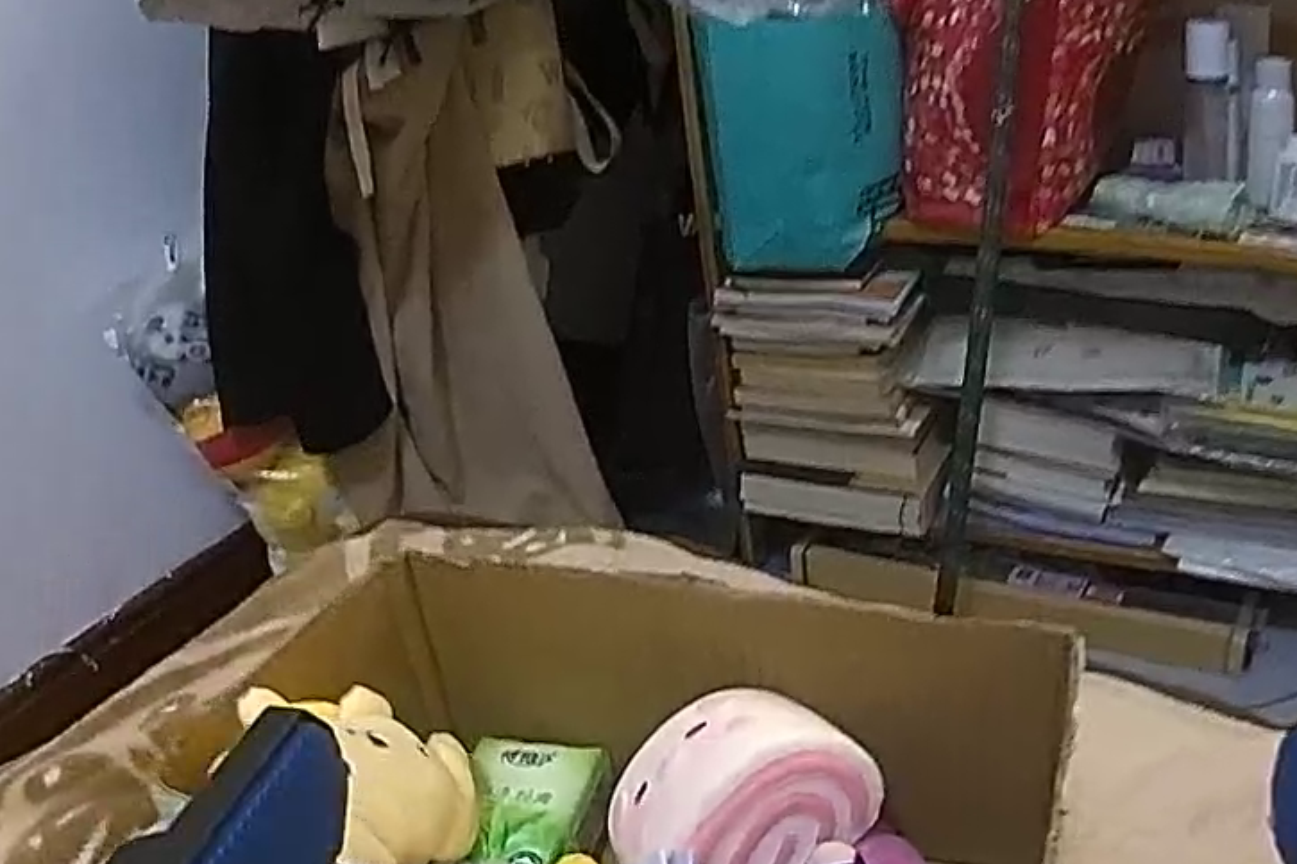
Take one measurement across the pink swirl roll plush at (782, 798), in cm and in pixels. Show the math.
True size ≈ 7.5 cm
Endpoints: (630, 763), (874, 820)
Size in pixels = √((874 - 630)² + (820 - 763)²) = 251 px
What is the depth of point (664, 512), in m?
1.298
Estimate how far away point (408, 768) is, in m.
0.305
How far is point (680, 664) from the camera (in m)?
0.361
